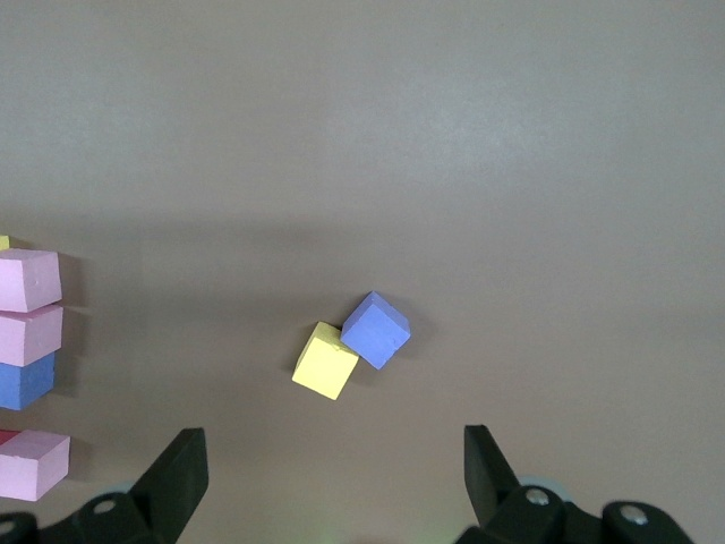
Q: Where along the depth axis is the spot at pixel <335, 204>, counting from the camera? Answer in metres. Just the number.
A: 0.531
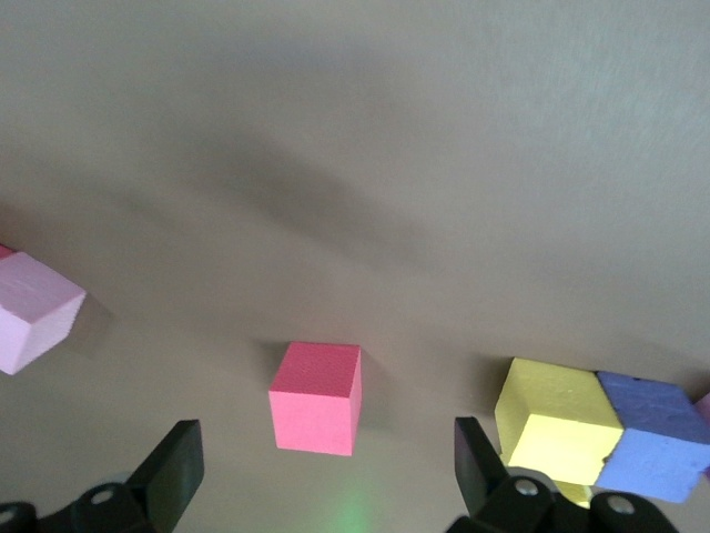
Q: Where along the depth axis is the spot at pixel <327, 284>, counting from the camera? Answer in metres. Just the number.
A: 0.327
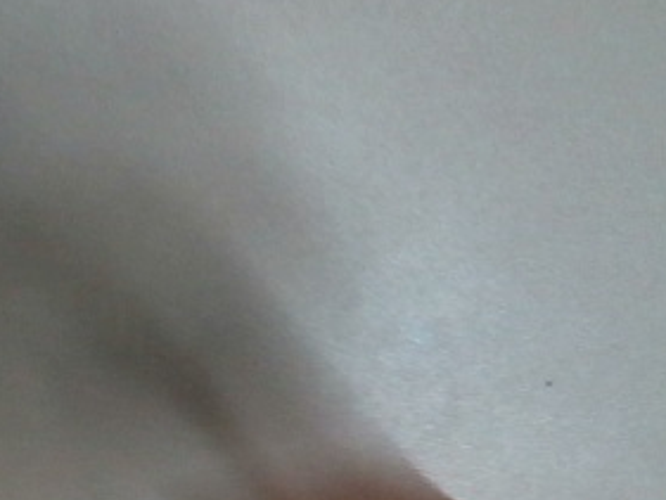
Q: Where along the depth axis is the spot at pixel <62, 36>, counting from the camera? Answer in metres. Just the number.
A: 0.234
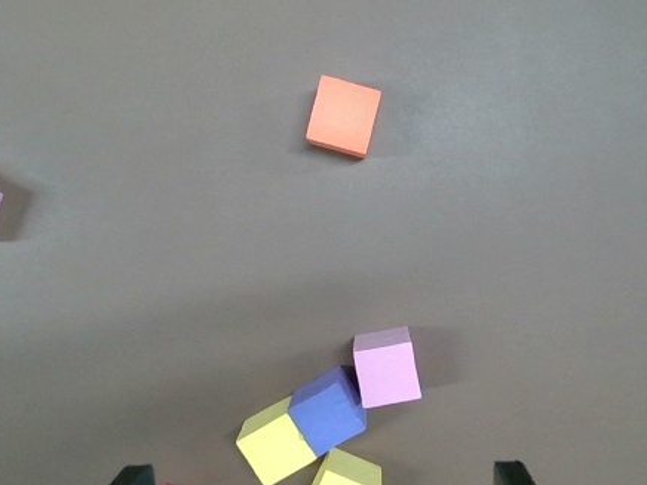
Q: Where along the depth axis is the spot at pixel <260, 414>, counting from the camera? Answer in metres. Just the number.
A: 0.634
